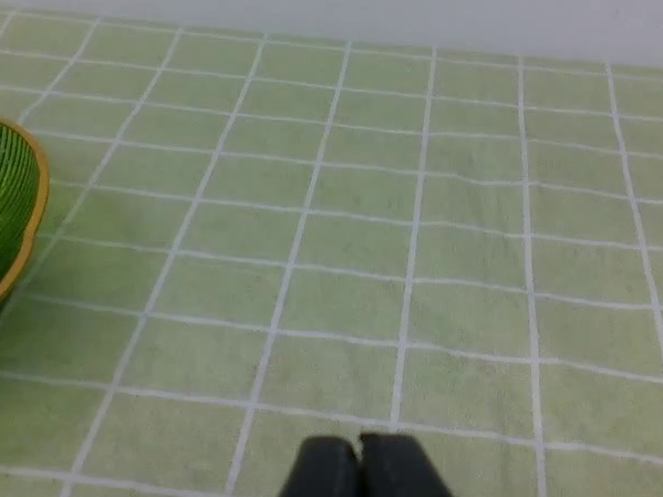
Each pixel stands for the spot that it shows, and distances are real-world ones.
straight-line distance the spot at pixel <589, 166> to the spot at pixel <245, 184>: 16.1 cm
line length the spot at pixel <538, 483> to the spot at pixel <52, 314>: 18.2 cm
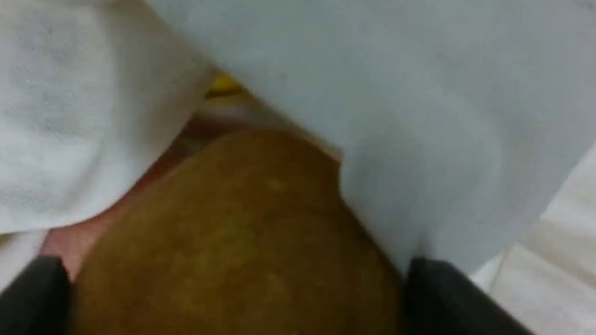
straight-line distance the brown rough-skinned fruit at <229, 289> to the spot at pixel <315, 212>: 1.7 cm
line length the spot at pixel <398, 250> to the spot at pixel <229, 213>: 3.0 cm
